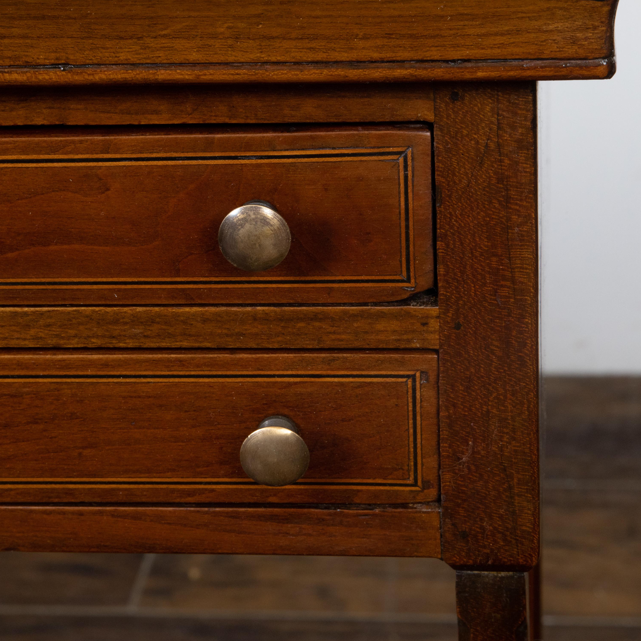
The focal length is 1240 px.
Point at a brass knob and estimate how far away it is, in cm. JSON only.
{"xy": [254, 237], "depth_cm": 48.0}
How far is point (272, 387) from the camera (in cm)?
51.6
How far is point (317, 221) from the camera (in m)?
0.50
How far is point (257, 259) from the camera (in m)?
0.48
